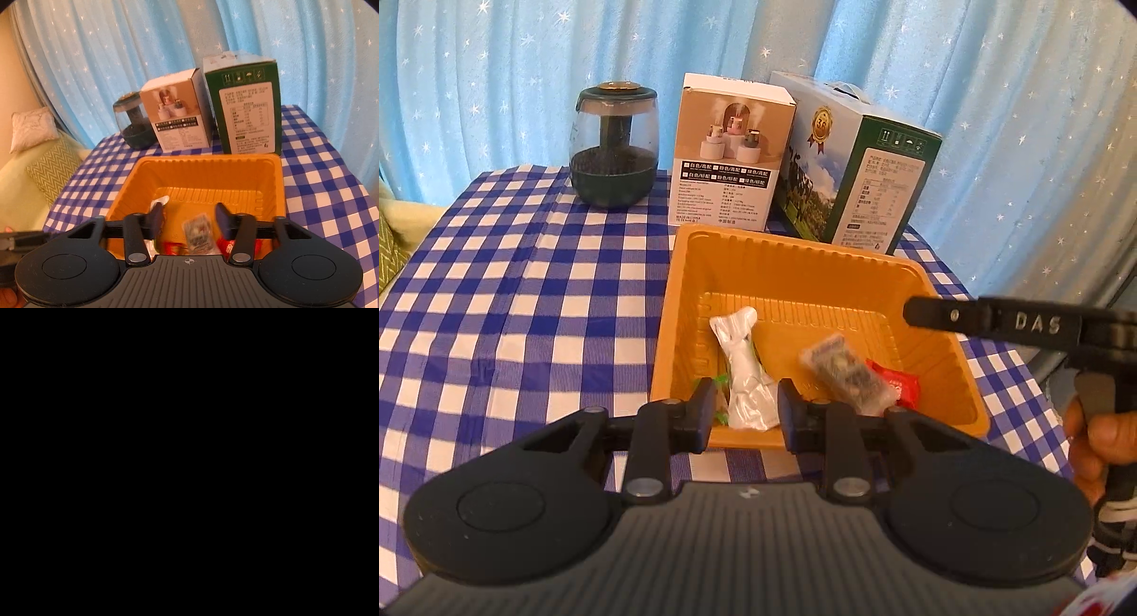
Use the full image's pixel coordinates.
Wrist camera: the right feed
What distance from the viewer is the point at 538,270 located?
34.2 cm

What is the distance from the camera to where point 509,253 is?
350 mm

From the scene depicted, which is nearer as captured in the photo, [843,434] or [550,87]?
[843,434]

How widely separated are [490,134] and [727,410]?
876 millimetres

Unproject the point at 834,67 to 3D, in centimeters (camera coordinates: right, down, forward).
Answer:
(17.6, -47.0, 59.0)

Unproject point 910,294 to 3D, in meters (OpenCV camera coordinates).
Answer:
(0.183, -0.005, 0.367)

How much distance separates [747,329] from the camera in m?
0.307

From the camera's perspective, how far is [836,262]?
14.10 inches

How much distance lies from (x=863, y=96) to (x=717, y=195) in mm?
231

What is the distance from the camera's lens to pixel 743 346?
11.65 inches

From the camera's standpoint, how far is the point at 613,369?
283 mm

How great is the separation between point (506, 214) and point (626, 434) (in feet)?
1.531

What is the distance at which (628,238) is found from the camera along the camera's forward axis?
416mm

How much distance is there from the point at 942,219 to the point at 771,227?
1.751 ft

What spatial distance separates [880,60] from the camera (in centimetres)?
51.1

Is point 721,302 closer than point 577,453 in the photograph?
No

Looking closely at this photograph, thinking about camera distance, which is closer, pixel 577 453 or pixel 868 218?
pixel 577 453
